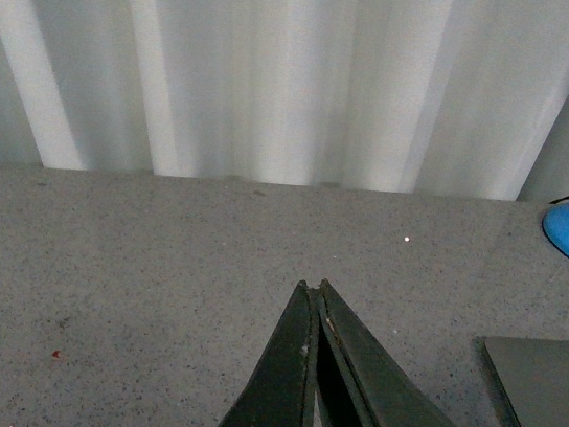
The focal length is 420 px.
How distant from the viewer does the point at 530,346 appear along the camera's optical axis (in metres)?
0.369

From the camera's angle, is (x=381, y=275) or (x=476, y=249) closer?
(x=381, y=275)

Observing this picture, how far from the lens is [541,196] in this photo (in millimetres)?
606

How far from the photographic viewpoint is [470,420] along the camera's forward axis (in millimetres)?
316

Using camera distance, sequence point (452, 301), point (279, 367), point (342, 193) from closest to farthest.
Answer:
point (279, 367) → point (452, 301) → point (342, 193)

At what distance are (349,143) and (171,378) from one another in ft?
1.177

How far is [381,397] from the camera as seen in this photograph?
0.216 ft

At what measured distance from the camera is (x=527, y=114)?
50.5 centimetres

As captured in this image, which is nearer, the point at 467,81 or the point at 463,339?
the point at 463,339

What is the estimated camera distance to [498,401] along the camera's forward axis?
1.086ft

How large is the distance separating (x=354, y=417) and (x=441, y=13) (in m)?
0.457

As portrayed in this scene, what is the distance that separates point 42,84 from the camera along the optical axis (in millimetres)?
484

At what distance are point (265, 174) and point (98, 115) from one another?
23.0cm

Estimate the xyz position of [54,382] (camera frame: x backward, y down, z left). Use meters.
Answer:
(-0.309, 0.128, 0.174)

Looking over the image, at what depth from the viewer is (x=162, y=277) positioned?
40.9 cm

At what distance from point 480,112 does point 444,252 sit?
7.17 inches

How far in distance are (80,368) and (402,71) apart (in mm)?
435

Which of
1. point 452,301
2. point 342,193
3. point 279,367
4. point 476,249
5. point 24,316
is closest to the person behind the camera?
point 279,367

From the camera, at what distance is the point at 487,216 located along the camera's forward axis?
55.2 cm

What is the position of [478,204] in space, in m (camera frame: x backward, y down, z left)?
(-0.575, -0.012, -0.263)

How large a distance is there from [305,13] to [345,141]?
0.555 feet

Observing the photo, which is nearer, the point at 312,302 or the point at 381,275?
the point at 312,302

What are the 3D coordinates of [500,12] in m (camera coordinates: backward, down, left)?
(-0.448, -0.215, -0.231)
